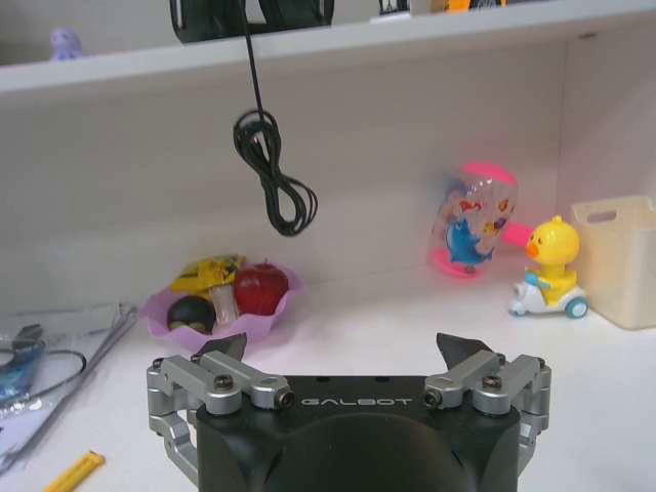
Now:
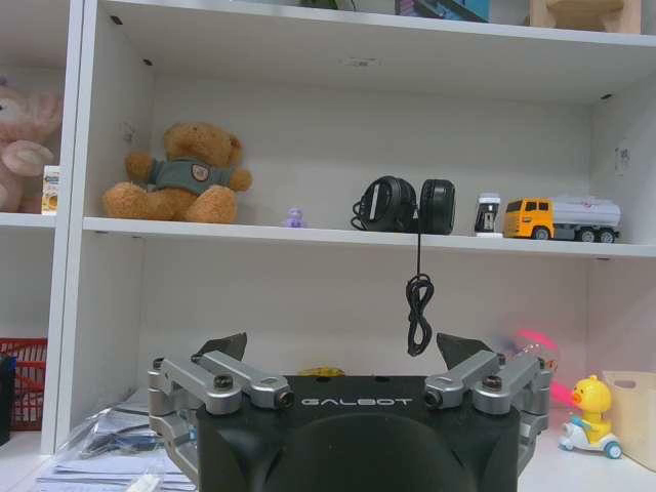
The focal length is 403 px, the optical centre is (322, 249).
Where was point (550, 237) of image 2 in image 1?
[500, 4]
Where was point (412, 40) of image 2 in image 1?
out of view
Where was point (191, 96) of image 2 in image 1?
out of view
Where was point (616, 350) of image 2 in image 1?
[596, 169]
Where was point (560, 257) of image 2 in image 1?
[525, 45]
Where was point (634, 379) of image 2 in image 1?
[616, 209]
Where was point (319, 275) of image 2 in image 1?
[179, 134]
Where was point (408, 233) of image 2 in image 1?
[239, 38]
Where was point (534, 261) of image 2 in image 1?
[487, 58]
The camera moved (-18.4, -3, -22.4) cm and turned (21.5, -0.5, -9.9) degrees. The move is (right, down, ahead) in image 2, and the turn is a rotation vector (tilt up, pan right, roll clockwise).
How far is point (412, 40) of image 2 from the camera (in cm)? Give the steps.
Same point in image 1: out of view, so can't triangulate
Depth: about 66.0 cm
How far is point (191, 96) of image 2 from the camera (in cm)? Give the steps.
Same point in image 1: out of view, so can't triangulate
Depth: about 82.7 cm
